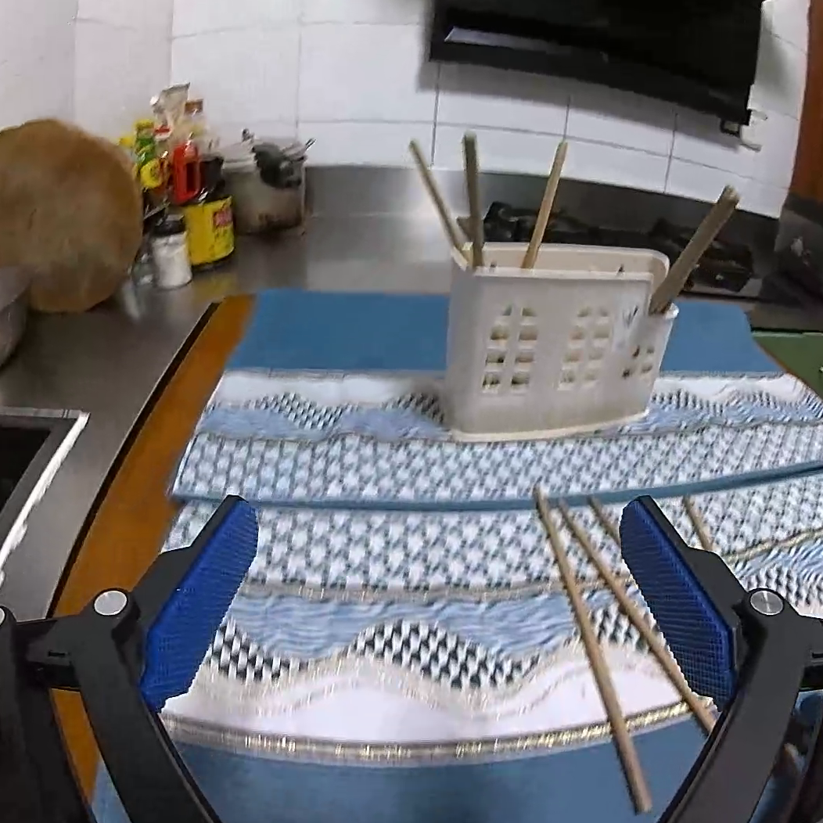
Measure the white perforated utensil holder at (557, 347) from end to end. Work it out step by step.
Physical size ≈ 15.9 cm
Endpoints: (557, 434), (563, 244)
Apparent size = √((563 - 557)² + (434 - 244)²) = 190 px
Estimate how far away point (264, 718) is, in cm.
18.4
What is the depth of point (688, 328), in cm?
58.0
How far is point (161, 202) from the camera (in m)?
0.664
